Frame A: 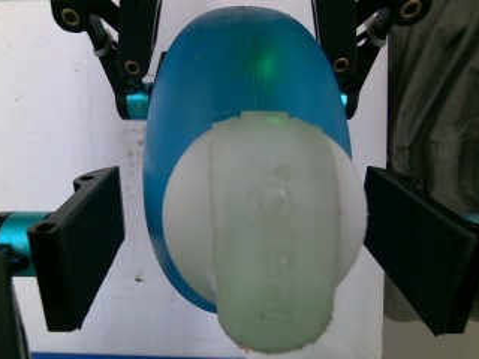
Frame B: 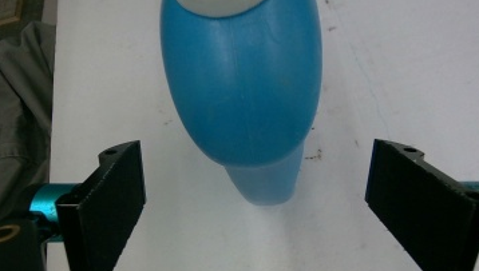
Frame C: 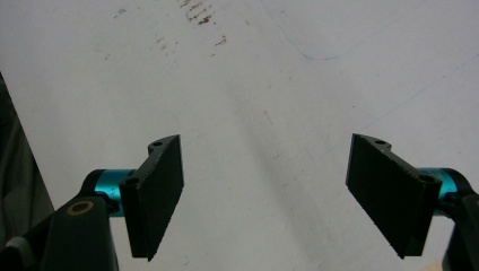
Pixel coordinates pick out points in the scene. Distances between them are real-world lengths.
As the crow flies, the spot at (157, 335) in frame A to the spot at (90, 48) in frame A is 31cm.
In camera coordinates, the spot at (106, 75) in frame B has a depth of 29cm.
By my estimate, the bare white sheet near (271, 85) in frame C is 24cm from the camera.
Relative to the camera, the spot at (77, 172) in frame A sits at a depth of 33cm.
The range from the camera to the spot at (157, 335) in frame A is 34cm.
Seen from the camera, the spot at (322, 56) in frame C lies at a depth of 24cm.
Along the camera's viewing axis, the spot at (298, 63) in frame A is 8cm out.
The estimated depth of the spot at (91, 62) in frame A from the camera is 32cm.
